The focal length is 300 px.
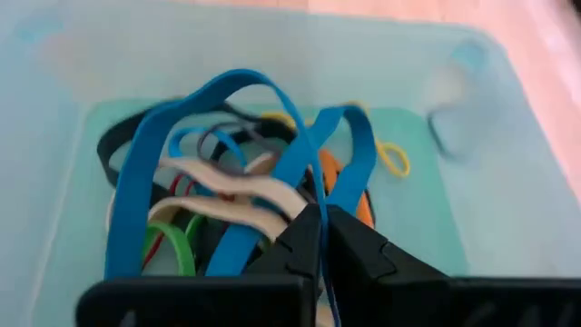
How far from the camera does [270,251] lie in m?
0.069

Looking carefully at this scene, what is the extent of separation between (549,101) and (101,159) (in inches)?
13.68

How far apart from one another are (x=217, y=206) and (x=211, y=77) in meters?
0.093

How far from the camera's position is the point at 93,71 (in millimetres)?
169

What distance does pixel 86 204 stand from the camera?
0.162 metres

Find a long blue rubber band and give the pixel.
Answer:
(222, 136)

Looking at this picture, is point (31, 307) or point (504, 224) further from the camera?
point (504, 224)

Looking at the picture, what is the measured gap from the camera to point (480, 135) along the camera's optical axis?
0.176 metres

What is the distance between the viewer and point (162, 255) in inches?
6.03

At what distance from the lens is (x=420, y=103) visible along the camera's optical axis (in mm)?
215

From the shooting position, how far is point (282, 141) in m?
0.179

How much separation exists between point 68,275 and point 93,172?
57mm

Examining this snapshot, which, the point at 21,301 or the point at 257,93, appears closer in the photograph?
the point at 21,301

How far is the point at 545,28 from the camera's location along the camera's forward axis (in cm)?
30.1

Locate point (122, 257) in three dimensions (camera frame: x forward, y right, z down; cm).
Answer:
(13.3, -7.8, 4.2)

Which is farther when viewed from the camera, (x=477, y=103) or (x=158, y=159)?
(x=477, y=103)

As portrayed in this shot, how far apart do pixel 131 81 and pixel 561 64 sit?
0.374 metres

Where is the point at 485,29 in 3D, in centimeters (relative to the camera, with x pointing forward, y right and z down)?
(28.5, 18.8, -13.3)
